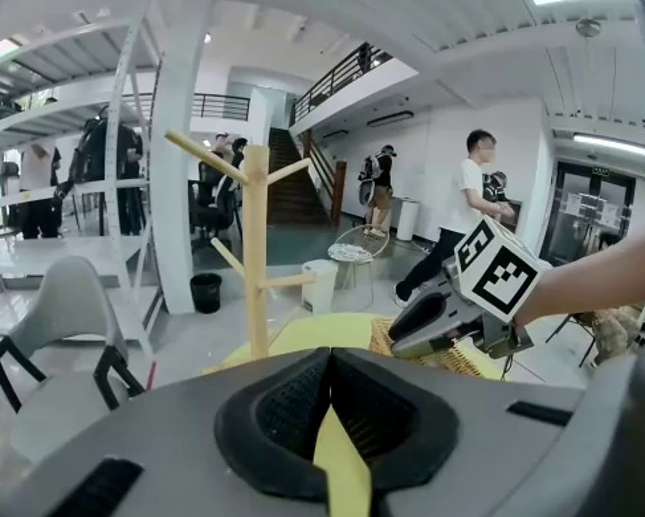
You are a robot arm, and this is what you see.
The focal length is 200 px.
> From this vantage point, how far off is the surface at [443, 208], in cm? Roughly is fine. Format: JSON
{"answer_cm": 307}
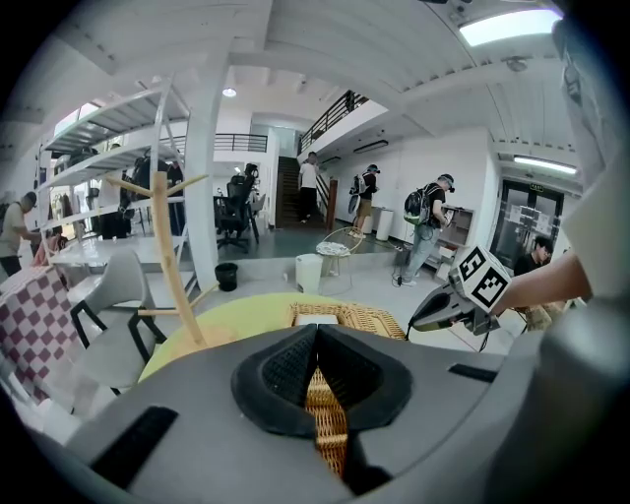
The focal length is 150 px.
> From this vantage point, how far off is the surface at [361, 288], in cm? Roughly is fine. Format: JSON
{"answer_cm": 187}
